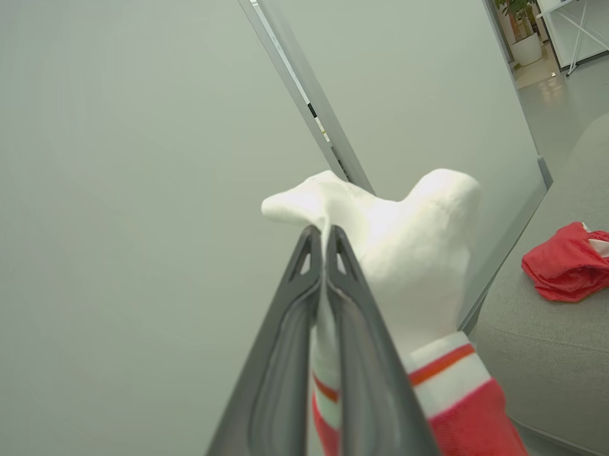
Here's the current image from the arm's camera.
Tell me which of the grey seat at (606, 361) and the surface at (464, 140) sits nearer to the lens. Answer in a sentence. It looks like the grey seat at (606, 361) is nearer.
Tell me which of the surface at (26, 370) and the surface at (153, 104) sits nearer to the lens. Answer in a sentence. It looks like the surface at (26, 370) is nearer.
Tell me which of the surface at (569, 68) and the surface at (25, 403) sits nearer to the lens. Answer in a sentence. It looks like the surface at (25, 403) is nearer.
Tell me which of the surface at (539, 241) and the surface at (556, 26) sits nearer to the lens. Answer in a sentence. It looks like the surface at (539, 241) is nearer.
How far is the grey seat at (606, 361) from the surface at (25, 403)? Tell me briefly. Roughly 85.5 cm in a straight line.
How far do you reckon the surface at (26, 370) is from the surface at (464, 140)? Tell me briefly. Just about 119.2 cm.
